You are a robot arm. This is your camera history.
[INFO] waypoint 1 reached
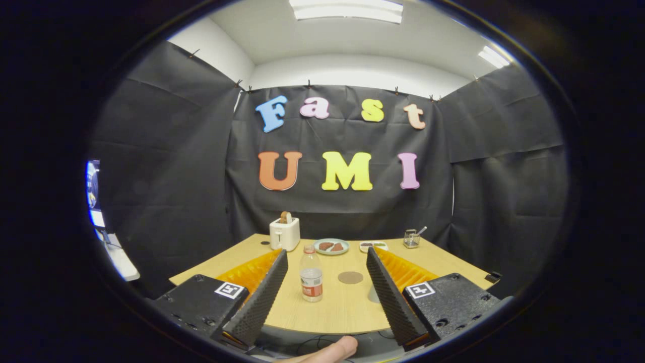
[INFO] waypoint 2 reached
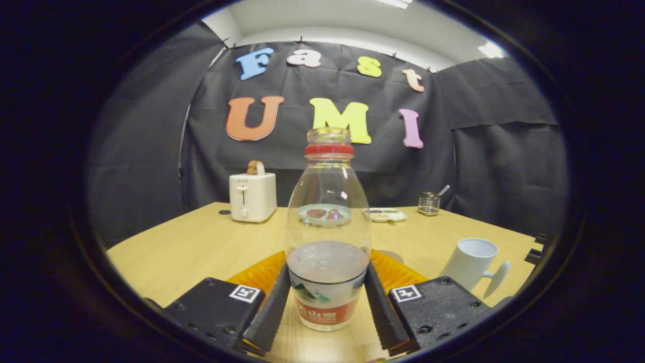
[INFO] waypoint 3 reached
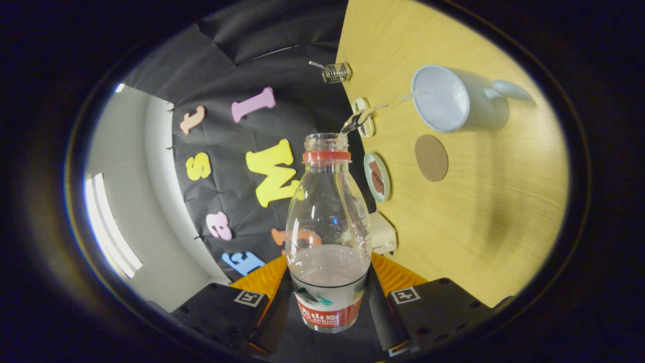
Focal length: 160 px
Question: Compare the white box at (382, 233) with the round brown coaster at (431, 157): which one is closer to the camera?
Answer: The round brown coaster.

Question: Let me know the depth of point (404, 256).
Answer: 67cm.

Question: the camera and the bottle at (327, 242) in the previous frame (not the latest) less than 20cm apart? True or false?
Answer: True.

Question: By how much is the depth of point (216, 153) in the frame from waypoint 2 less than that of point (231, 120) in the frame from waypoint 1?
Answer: 35cm.

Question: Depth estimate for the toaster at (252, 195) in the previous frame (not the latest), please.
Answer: 47cm.

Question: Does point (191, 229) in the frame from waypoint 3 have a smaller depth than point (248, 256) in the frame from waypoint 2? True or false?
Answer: False.

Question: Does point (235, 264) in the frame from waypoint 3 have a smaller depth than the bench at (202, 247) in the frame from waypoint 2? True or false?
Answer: False.

